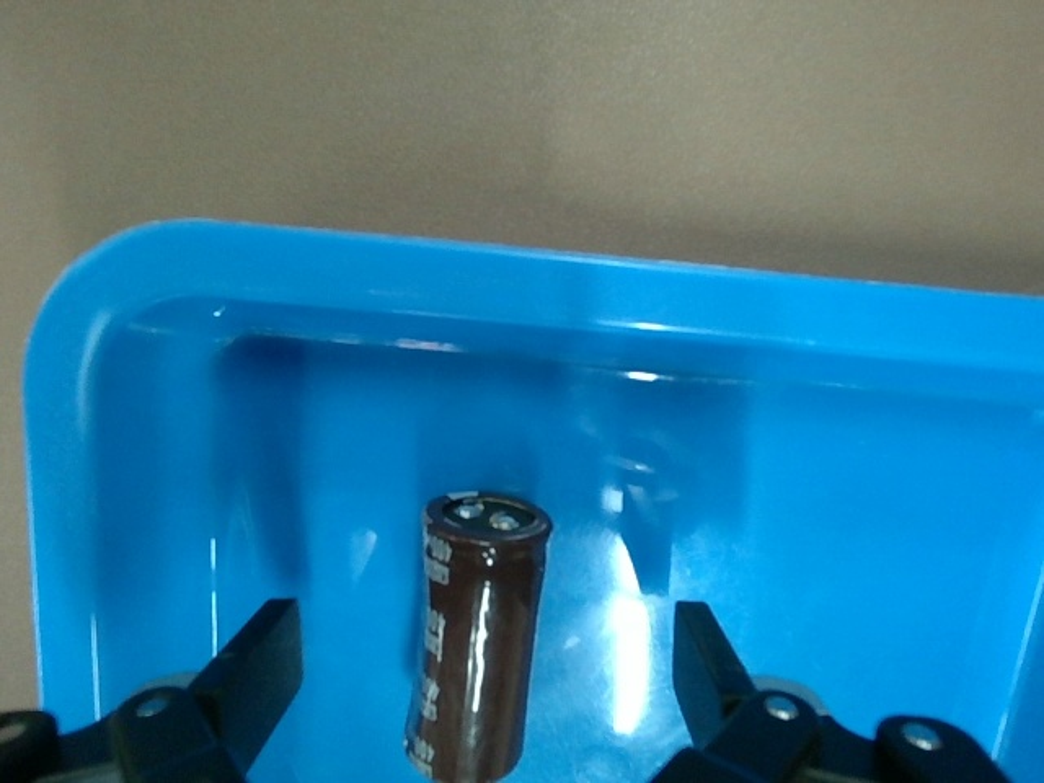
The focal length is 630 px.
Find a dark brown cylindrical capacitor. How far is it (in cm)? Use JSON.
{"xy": [483, 537], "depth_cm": 13.4}
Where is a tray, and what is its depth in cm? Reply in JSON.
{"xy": [806, 455], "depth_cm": 15.7}
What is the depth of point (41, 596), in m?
0.133
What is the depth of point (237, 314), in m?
0.136
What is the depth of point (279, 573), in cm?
16.3
